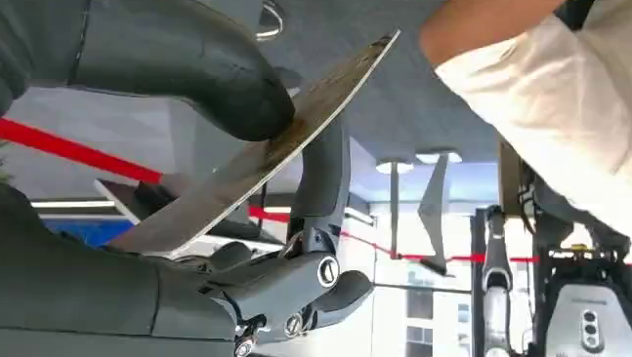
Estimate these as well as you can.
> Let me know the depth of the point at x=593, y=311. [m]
The camera is 1.46m from the point at x=593, y=311.
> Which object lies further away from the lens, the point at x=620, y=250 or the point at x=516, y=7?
The point at x=620, y=250 is farther.
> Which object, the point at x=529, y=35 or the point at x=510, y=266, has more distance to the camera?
The point at x=510, y=266, it's more distant.
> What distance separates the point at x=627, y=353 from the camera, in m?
That's 1.39m.
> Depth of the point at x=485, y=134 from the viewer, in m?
Roughly 3.10m from the viewpoint.
